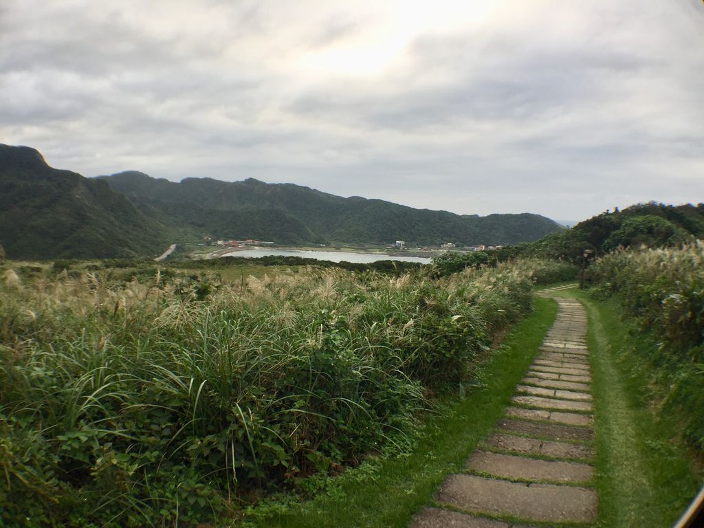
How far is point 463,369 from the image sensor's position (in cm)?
616

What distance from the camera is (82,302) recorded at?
4.41m

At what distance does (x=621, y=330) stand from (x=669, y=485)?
6629 mm

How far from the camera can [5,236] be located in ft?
31.1

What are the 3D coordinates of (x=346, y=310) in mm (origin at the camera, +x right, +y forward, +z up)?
(-62, 5965, -562)

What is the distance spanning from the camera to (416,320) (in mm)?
6293

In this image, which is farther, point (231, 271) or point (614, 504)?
point (231, 271)

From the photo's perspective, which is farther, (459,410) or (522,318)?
(522,318)

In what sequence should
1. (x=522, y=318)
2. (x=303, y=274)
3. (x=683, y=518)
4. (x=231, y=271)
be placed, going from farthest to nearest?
1. (x=231, y=271)
2. (x=522, y=318)
3. (x=303, y=274)
4. (x=683, y=518)

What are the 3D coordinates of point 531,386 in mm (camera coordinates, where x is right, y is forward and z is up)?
(2316, 6348, -1572)

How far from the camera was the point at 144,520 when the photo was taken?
278 centimetres

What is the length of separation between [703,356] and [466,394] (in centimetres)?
241

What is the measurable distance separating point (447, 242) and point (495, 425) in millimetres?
39185

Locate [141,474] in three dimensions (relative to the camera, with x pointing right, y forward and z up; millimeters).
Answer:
(-1277, 2986, -1277)

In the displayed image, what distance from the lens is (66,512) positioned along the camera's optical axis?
8.60 ft

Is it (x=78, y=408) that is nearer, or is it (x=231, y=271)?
(x=78, y=408)

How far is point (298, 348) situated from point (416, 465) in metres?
1.36

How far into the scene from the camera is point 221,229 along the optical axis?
49.8 meters

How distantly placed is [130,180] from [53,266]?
83.2 feet

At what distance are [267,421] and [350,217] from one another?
2271 inches

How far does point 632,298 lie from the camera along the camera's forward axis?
34.0 ft

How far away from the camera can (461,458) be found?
4.11 meters

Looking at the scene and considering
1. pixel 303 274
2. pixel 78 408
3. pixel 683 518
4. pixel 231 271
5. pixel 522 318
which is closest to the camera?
pixel 683 518
